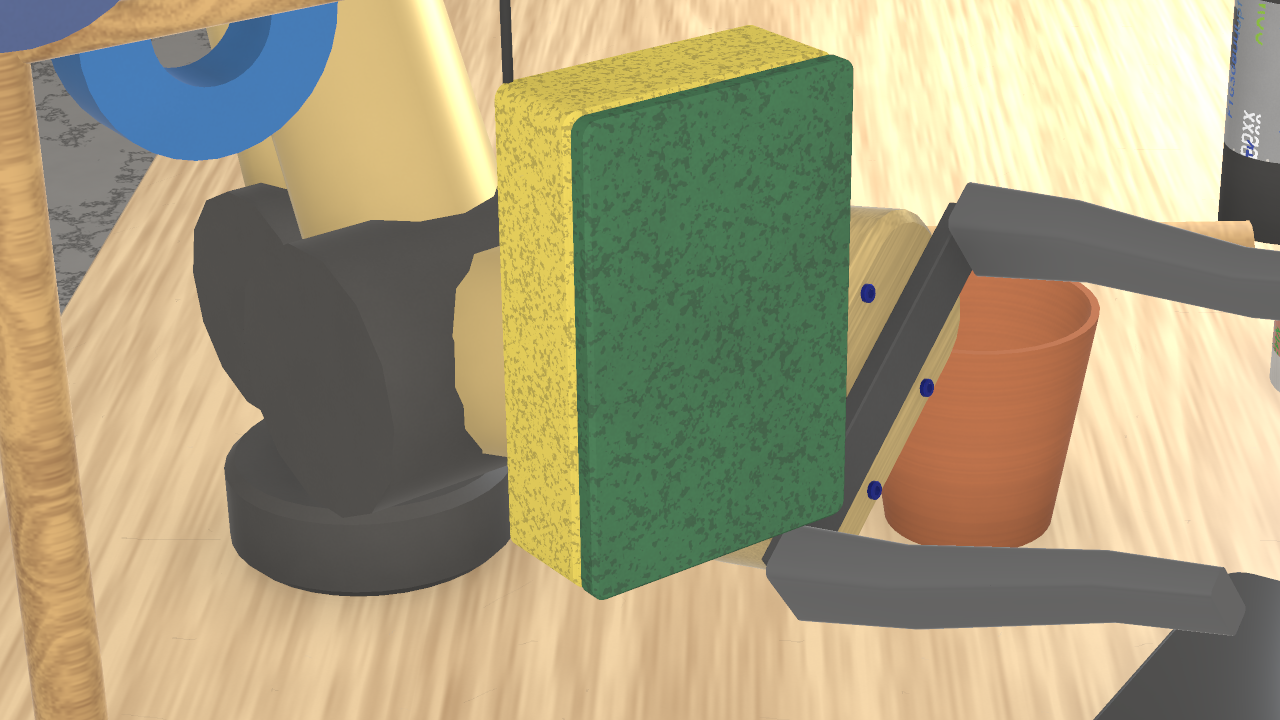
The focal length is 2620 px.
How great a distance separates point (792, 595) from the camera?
0.641m

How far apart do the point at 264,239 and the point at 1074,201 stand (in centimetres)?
32.3

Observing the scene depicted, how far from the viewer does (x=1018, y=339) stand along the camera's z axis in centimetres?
98.6

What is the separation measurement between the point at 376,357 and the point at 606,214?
212mm

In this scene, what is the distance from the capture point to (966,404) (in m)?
0.919

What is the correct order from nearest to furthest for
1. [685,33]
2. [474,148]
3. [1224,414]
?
[474,148] < [1224,414] < [685,33]

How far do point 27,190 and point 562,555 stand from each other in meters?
0.134

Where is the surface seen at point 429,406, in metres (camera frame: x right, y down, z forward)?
(-0.058, 0.013, 0.724)

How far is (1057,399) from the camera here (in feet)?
3.047

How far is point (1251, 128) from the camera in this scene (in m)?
1.206

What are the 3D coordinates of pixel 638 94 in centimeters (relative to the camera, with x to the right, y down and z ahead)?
(0.0, -5.3, 52.1)

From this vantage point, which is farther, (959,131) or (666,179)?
(959,131)

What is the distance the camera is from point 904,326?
67.6cm

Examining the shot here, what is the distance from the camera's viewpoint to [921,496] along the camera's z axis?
0.948m

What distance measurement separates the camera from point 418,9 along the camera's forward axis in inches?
30.93

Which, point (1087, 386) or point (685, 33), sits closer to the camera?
point (1087, 386)

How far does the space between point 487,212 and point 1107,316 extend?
464mm
